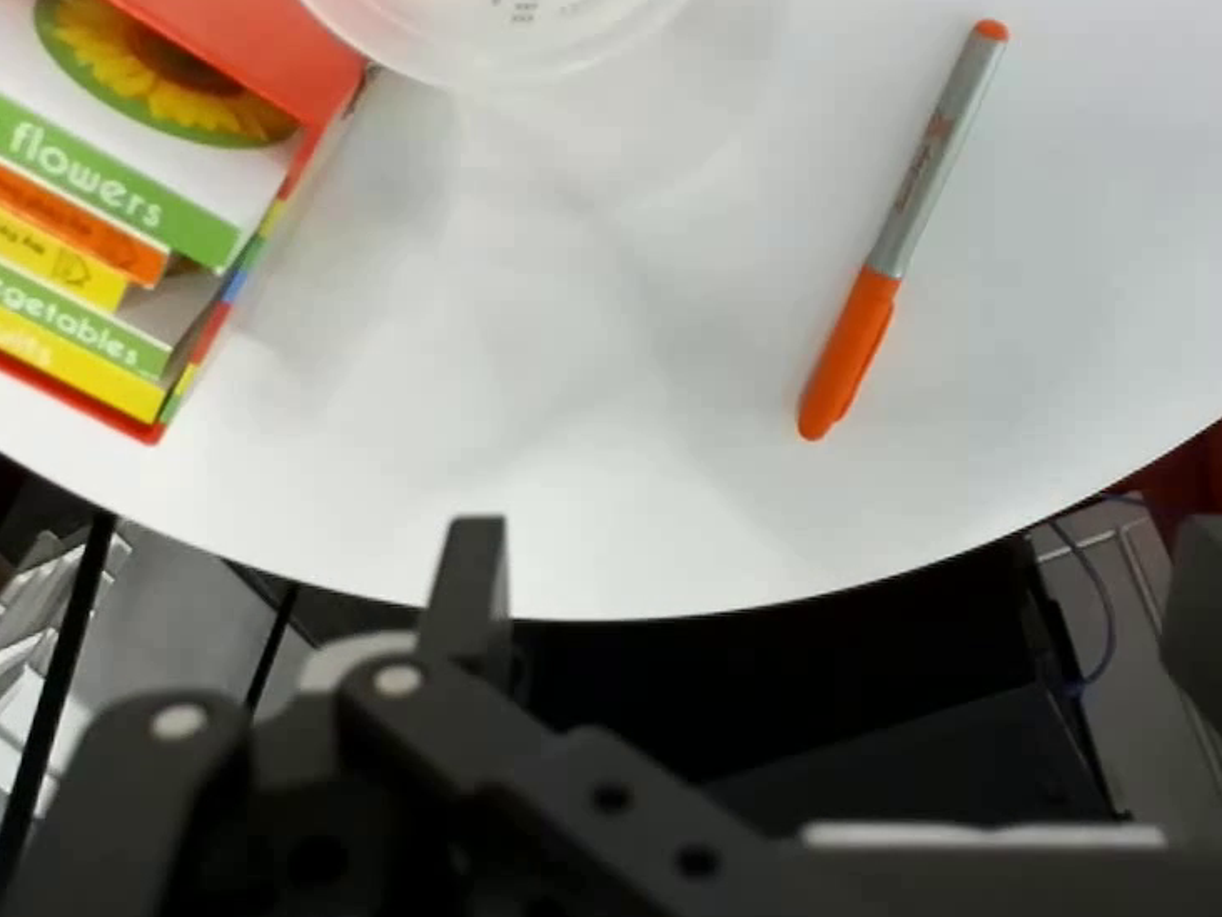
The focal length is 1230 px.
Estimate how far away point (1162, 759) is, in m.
1.023
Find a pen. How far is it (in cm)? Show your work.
Location: (865, 318)
Opposite edges: (808, 438), (1000, 24)
Apparent size = √((1000 − 808)² + (438 − 24)²) = 456 px
Real size ≈ 13.7 cm
Distance from the camera = focal length × real size / apparent size = 1230 × 13.7 / 456 = 37.0 cm
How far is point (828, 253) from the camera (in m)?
0.373
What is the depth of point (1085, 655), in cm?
110.4
